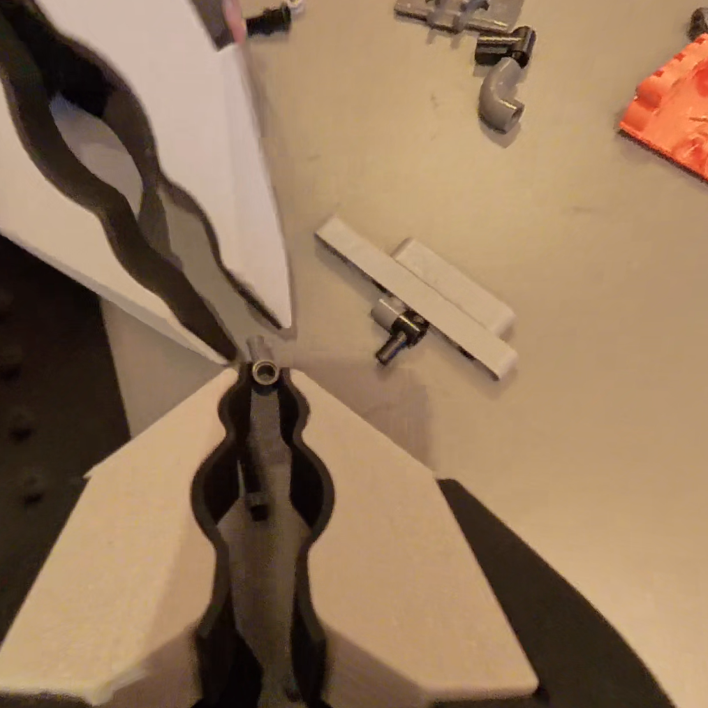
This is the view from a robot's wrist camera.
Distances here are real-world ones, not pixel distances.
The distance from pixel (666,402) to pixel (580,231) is 2.0 in.
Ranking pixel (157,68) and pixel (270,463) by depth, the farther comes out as pixel (270,463).
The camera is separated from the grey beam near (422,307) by 6.5 in.
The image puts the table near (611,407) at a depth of 6.1 in.
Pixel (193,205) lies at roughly 7.8 in from the camera.
